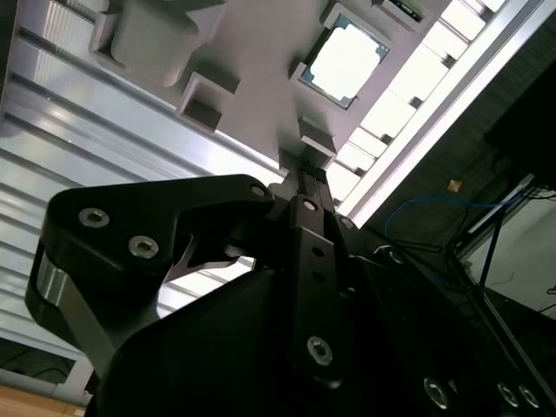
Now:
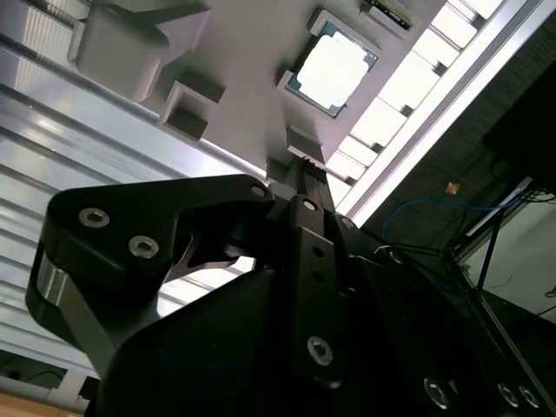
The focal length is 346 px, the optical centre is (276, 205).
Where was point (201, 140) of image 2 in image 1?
[216, 131]
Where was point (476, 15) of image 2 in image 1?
[484, 8]
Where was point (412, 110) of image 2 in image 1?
[421, 102]
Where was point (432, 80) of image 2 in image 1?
[441, 72]
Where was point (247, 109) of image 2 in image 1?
[260, 101]
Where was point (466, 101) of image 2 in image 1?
[474, 93]
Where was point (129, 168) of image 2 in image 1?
[143, 159]
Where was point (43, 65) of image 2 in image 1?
[62, 58]
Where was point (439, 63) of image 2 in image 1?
[448, 56]
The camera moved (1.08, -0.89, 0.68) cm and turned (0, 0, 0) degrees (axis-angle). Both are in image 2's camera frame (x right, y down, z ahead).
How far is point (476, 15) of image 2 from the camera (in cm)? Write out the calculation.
In image 1: (484, 8)
Lens distortion: small
Without the rotation = (484, 8) rotated by (0, 0, 0) degrees = (484, 8)
Parallax in x = 484 - 476 = 8 px, too small to triangulate
Depth ≈ 25.3 cm
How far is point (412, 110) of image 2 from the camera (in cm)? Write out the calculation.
In image 1: (421, 102)
Lens distortion: small
Without the rotation = (421, 102) rotated by (0, 0, 0) degrees = (421, 102)
Parallax in x = 421 - 412 = 9 px, too small to triangulate
Depth ≈ 29.1 cm
